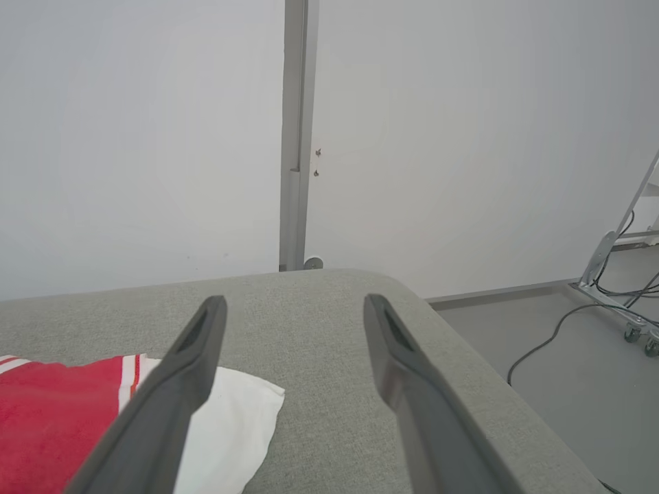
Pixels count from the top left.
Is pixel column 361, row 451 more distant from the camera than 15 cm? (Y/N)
Y.

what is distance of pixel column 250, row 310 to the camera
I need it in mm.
373 mm.

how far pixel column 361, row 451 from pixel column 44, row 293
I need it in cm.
54.9 cm.

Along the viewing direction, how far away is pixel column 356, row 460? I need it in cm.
24.3 cm.

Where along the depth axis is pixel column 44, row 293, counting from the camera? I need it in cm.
49.5 cm.

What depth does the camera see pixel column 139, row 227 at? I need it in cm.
50.6 cm.

